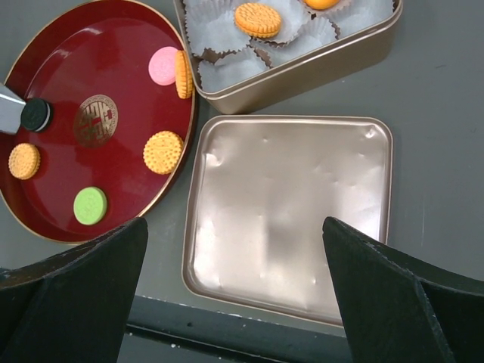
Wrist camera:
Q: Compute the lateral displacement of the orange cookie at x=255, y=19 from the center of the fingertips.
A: 19 mm to the right
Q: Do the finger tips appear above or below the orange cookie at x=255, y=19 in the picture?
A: below
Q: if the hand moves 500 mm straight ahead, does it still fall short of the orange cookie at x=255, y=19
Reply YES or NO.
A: NO
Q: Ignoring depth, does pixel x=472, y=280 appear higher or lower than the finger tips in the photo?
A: lower
